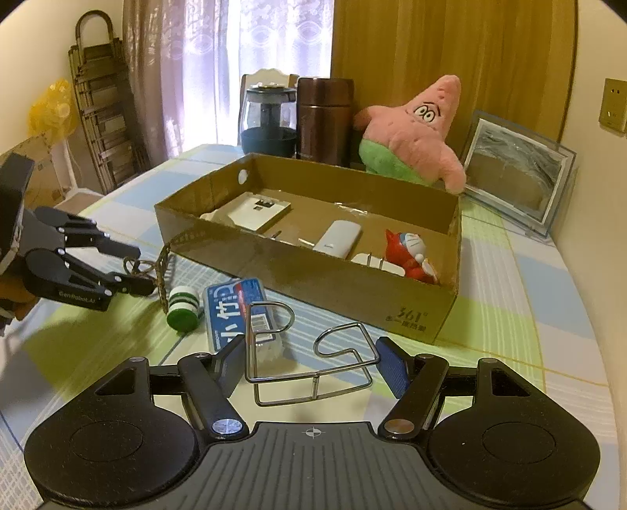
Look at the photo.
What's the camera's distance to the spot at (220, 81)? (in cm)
about 134.1 centimeters
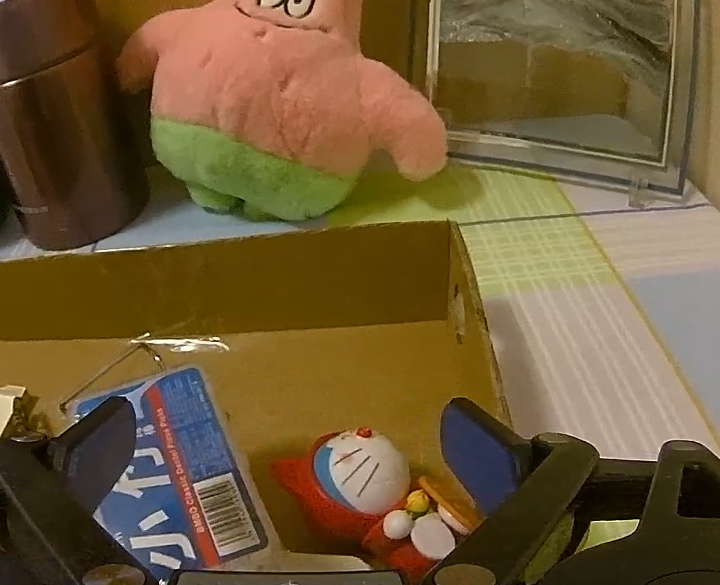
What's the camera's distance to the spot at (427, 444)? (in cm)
about 26.8 centimeters
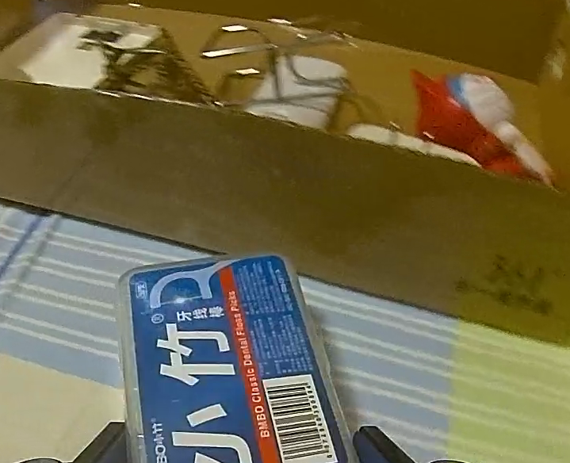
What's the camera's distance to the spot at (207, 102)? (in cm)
about 29.8 centimeters
